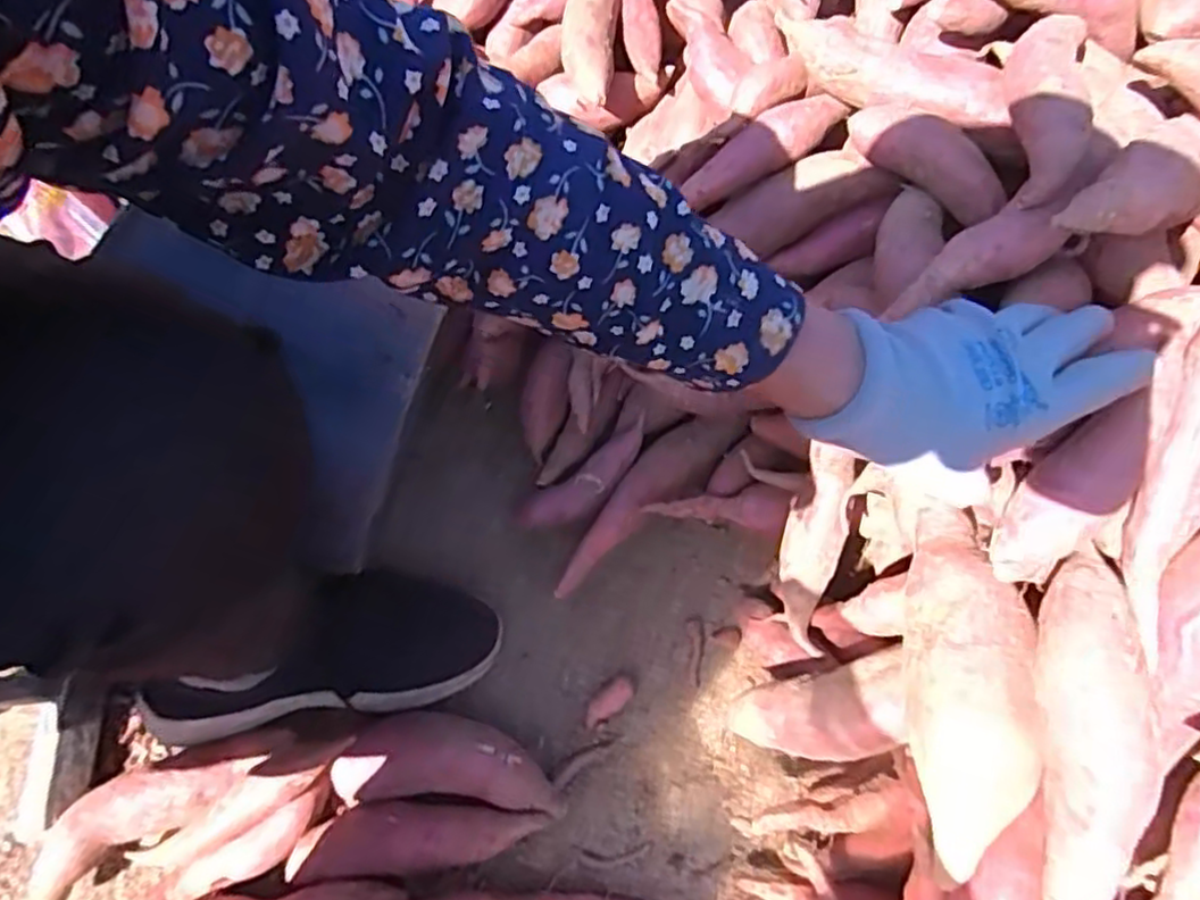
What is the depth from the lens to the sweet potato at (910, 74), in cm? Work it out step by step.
Edge pixels: (787, 44), (1008, 113)
Physical span across the line of sight ≈ 14.4 cm
Apparent span = √((1008 − 787)² + (113 − 44)²) = 232 px
Focal length ≈ 770 px
Distance = focal length × physical span ÷ apparent span = 770 × 14.4 ÷ 232 = 47.8 cm
